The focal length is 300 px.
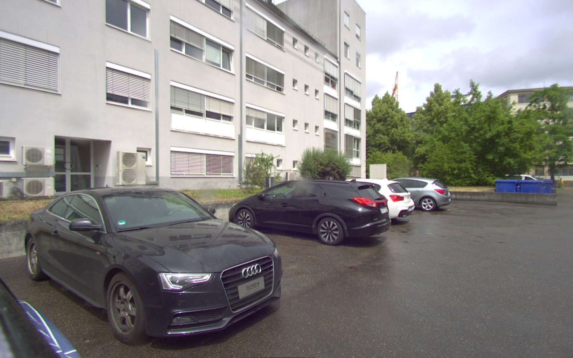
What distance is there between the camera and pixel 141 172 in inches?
490

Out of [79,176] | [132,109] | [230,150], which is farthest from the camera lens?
[230,150]

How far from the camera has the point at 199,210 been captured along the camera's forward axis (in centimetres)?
438

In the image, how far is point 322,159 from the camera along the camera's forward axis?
17.6 m

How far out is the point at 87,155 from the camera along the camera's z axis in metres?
13.3

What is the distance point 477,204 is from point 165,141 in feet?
53.5

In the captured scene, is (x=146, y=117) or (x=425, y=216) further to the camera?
(x=146, y=117)

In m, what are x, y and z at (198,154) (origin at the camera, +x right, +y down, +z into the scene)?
(-4.40, -1.21, 15.58)

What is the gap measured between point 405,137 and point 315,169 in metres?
27.5

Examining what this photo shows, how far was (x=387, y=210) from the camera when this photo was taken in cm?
689

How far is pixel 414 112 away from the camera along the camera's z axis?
51.1 metres

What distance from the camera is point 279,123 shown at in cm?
2213

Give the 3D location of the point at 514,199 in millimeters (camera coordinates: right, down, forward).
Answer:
(12156, 1091, 15596)

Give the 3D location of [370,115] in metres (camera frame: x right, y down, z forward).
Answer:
(12.80, -8.92, 43.32)

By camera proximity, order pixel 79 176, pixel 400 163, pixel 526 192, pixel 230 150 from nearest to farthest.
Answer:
1. pixel 79 176
2. pixel 230 150
3. pixel 526 192
4. pixel 400 163

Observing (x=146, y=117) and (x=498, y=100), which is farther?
(x=498, y=100)

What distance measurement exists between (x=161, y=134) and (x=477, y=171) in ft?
78.5

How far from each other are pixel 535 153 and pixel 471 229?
20154 mm

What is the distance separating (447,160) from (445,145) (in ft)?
6.38

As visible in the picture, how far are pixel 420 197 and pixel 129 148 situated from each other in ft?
42.4

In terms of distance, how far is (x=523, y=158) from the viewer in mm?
24466

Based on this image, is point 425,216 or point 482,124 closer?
point 425,216

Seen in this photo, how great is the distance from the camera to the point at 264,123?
2019 cm
